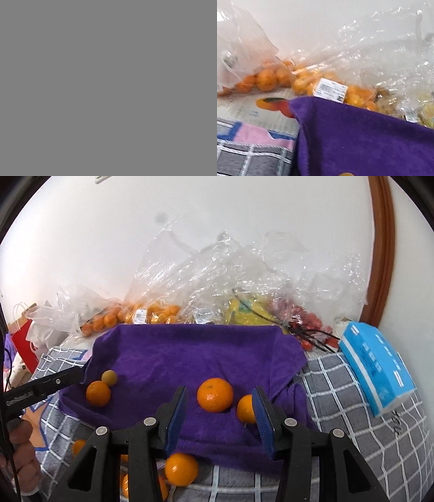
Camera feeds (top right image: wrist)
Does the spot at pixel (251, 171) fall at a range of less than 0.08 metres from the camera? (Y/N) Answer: N
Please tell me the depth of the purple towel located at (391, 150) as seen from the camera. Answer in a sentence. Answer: The estimated depth of the purple towel located at (391, 150) from the camera is 25 centimetres.
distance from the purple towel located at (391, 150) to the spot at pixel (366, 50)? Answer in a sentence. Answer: The spot at pixel (366, 50) lies at a distance from the purple towel located at (391, 150) of about 19 centimetres.
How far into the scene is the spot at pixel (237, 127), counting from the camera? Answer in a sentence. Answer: Measured from the camera, the spot at pixel (237, 127) is 23 centimetres away.
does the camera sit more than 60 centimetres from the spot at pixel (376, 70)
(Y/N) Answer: N
